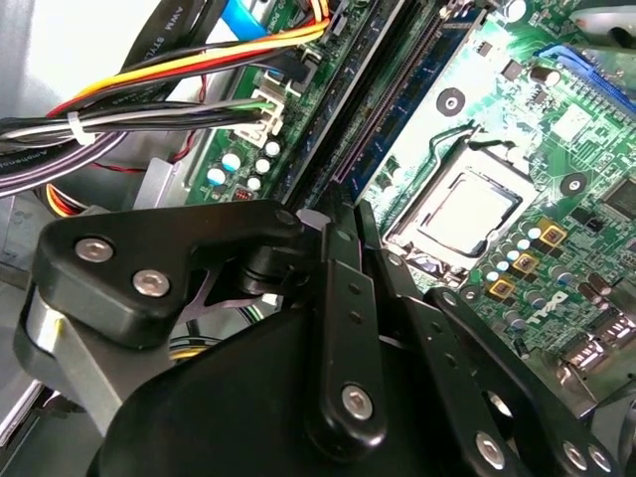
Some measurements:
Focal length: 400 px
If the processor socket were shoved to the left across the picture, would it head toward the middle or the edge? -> the middle
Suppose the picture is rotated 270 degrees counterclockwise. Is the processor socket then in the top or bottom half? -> bottom
